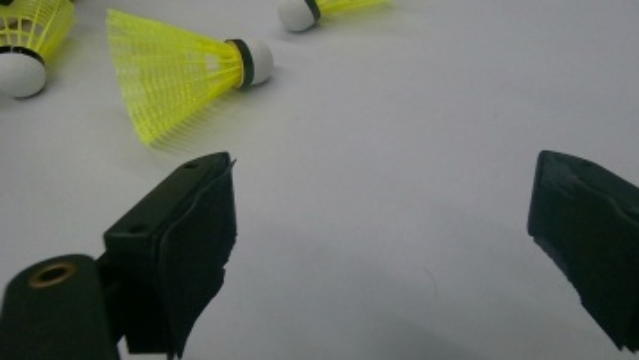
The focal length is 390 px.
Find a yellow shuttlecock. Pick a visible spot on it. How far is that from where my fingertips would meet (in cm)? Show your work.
Where the fingertips would meet: pixel (378, 176), depth: about 11.2 cm
Yellow shuttlecock: pixel (179, 67), depth: about 19.0 cm
Forward = object depth - fingertip depth = 19.0 - 11.2 = 7.8 cm
Right of the fingertips: about -9.1 cm
Down from the fingertips: about -4.8 cm
Total distance = sqrt(forward^2 + right^2 + down^2) = sqrt(7.8^2 + (-9.1)^2 + (-4.8)^2) = 12.9 cm
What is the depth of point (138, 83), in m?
0.184
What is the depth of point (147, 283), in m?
0.062
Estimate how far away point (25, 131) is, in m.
0.213
